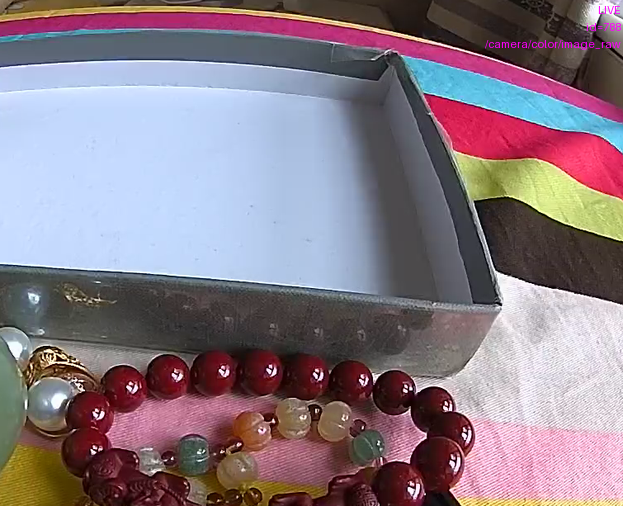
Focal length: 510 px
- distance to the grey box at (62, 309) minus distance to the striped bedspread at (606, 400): -3.0 centimetres.
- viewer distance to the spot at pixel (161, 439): 11.4 centimetres.
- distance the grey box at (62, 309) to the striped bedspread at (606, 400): 17.4 centimetres.
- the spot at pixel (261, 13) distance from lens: 37.0 centimetres.
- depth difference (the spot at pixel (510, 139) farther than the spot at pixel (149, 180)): 9.0 centimetres.
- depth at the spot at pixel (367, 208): 19.2 centimetres.
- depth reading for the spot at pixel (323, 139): 22.4 centimetres.
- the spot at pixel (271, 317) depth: 12.1 centimetres.
